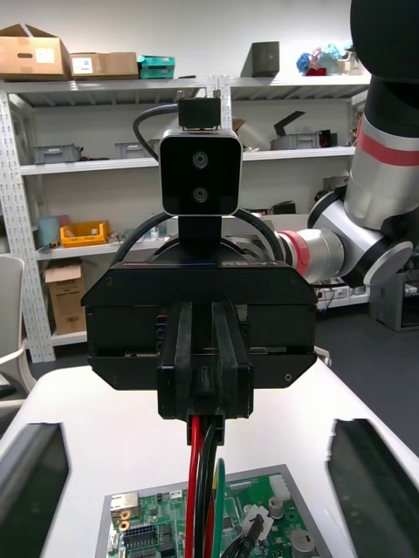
distance from camera to pixel (x=245, y=193)? -> Roughly 3.43 meters.
What's the range from the camera to pixel (x=267, y=135)? -> The depth is 3.19 meters.
How far does pixel (x=150, y=400) lie from the point of view of this shot? -> I'd estimate 0.77 meters.
Depth of pixel (x=141, y=293) from the viewer? -> It's roughly 0.17 meters from the lens.
Pick the farther one: pixel (x=177, y=58) or pixel (x=99, y=58). -> Pixel (x=177, y=58) sits farther back.
Can you measure pixel (x=150, y=400) to pixel (x=141, y=293)? -> Best guess: 0.66 meters.
